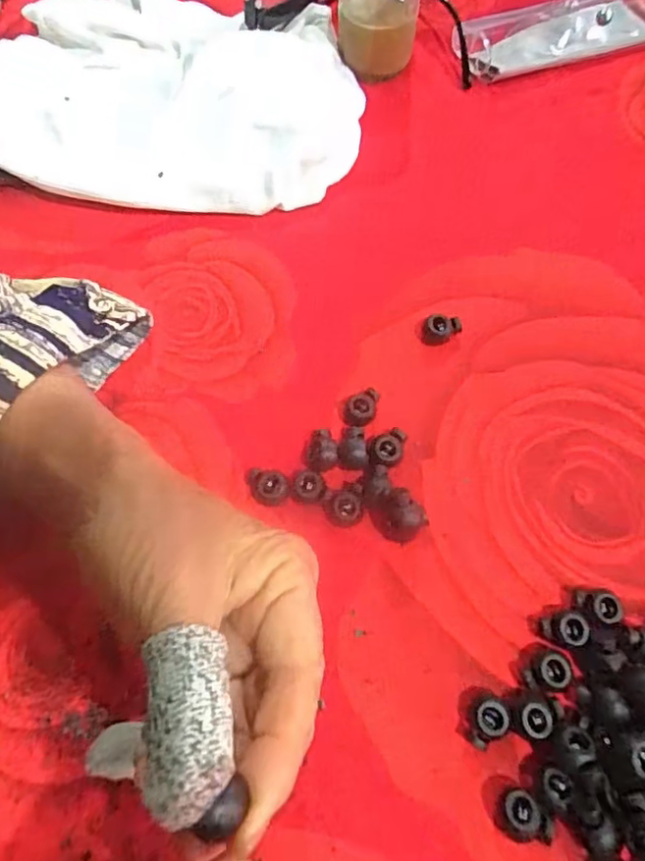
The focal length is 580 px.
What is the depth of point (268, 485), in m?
0.260
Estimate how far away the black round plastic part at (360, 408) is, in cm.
27.9
